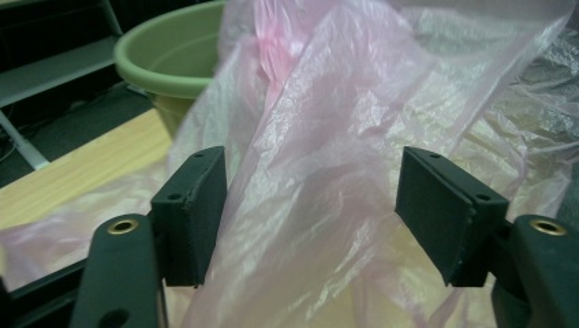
> Pixel (x=470, y=186) is less than 6 cm from camera, true?
No
> Please report the distance between the lens and pixel (x=190, y=208).
About 7.2 cm
> What is the depth value of pixel (x=107, y=256)?
About 6.0 cm
> For this image, determine the depth of pixel (x=59, y=71).
About 164.4 cm
> hey which is further back, pixel (x=470, y=241) or pixel (x=130, y=118)
Pixel (x=130, y=118)
> I'd like the distance from the camera to pixel (x=82, y=108).
About 194.7 cm
